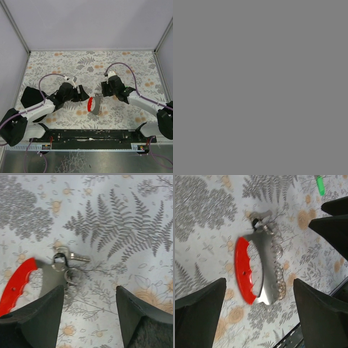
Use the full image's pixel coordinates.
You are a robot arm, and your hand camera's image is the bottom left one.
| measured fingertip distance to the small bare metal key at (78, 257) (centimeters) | 8.9 |
